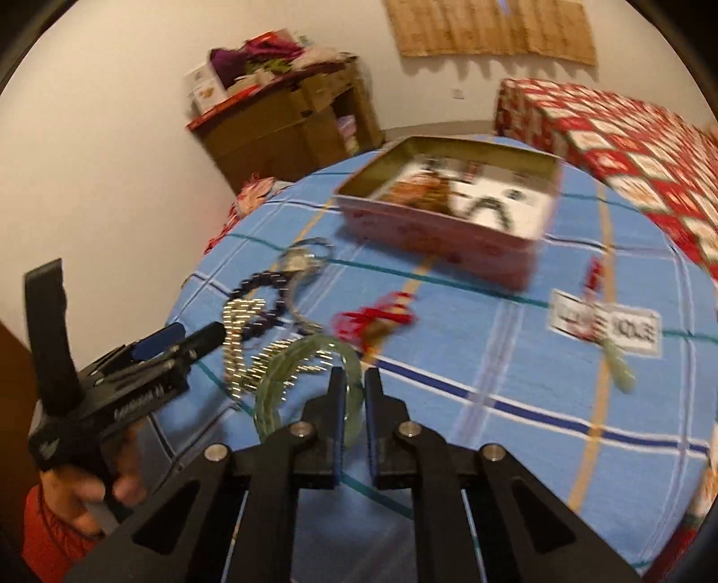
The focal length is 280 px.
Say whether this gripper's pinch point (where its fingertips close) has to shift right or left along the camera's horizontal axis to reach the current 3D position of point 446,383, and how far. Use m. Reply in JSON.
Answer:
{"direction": "right", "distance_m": 0.057}

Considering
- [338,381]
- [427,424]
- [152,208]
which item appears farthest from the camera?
[152,208]

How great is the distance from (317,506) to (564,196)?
34.6 centimetres

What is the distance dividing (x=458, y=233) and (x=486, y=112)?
7.156 ft

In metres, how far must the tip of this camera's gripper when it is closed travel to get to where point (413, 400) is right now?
0.051

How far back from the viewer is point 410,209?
0.651 feet

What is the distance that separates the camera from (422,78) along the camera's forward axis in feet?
4.786

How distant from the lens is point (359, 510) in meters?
0.120

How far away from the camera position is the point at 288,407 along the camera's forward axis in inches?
7.14

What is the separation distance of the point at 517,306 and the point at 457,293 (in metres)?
0.047

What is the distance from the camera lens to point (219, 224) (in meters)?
1.282

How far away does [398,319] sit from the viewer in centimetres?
18.6

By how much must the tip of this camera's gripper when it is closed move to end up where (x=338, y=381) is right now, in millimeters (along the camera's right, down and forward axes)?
(-6, -6, -20)

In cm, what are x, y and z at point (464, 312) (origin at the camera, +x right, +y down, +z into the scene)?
(8.1, 0.4, 18.3)

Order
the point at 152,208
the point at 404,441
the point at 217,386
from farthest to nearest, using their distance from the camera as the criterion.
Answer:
1. the point at 152,208
2. the point at 217,386
3. the point at 404,441

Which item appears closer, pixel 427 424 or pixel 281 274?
pixel 427 424

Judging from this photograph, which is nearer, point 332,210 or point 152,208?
point 332,210

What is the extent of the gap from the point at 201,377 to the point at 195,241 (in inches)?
46.60

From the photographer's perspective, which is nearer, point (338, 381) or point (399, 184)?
point (338, 381)

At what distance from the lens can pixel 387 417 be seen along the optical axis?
86mm

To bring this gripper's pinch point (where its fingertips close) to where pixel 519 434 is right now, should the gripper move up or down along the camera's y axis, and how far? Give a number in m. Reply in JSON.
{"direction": "down", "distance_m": 0.035}

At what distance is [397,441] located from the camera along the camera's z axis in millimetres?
75

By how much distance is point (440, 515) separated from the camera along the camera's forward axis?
46 millimetres

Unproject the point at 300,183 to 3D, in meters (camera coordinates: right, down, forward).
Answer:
(-0.079, -0.193, 0.398)

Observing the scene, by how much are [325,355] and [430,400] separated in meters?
0.084

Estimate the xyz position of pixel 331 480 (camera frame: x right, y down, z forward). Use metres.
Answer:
(-0.005, 0.050, 0.067)

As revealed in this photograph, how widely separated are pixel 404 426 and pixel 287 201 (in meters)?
0.363
